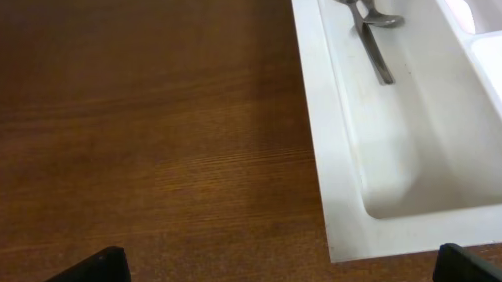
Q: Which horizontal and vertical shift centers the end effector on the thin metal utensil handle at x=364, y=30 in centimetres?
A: right by 6.5 cm, up by 4.2 cm
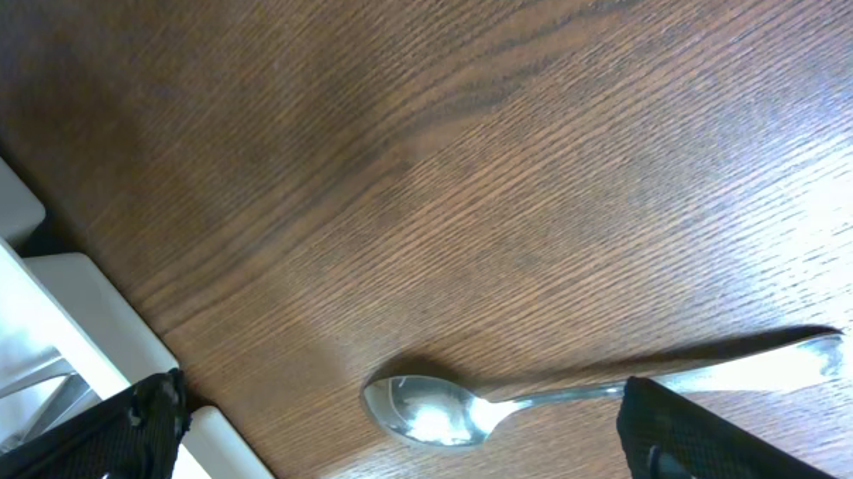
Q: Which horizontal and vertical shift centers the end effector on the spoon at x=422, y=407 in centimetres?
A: right by 1.1 cm, down by 8.9 cm
